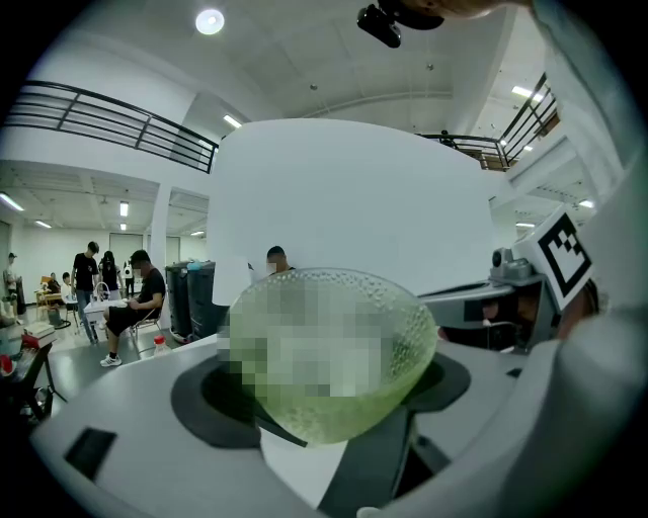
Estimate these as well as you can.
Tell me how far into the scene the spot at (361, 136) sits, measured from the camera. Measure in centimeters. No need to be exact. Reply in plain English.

The camera's distance to the spot at (361, 136) comes out to 135cm.

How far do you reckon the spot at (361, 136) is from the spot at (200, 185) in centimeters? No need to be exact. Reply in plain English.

The spot at (361, 136) and the spot at (200, 185) sit about 290cm from each other.

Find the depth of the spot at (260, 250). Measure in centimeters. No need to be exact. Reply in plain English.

The range from the camera to the spot at (260, 250) is 185cm.

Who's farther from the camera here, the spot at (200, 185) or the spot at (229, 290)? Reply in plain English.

Measured from the camera, the farther of the spot at (200, 185) and the spot at (229, 290) is the spot at (200, 185).

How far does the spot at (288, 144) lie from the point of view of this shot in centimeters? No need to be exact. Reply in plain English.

The camera sees the spot at (288, 144) at a depth of 171cm.

